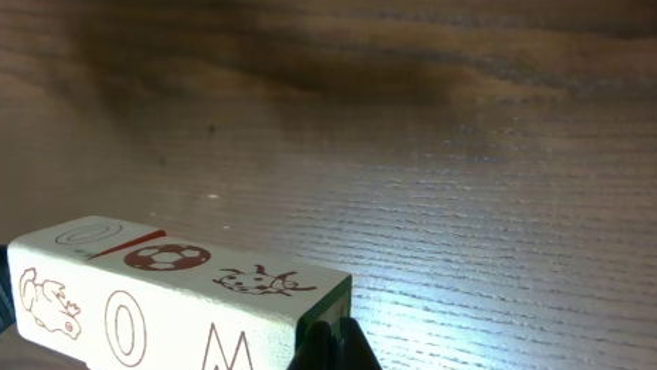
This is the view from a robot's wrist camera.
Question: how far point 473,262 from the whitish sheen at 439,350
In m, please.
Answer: 0.043 m

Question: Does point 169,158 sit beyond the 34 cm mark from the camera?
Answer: no

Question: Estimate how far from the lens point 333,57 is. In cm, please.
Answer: 20.7 cm

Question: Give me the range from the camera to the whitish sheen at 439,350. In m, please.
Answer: 0.202 m

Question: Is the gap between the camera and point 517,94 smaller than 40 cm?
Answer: yes

